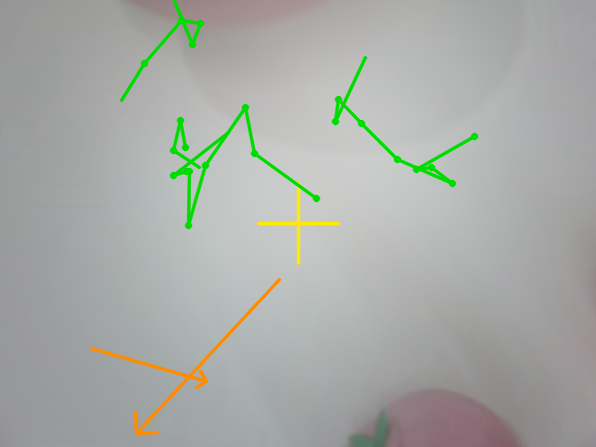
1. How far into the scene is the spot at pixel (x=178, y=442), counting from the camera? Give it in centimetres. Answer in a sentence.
That's 22.5 cm.
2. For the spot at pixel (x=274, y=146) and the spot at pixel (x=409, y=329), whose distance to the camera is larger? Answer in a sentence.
The spot at pixel (x=274, y=146) lies farther out.
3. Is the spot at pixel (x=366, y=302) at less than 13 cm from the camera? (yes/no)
No.
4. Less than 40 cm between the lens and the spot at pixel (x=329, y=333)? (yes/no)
Yes.
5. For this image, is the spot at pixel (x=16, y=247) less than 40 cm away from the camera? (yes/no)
Yes.
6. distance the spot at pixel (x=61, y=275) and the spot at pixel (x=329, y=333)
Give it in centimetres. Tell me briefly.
Around 10.6 cm.
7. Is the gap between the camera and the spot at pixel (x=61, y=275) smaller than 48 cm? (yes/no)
Yes.
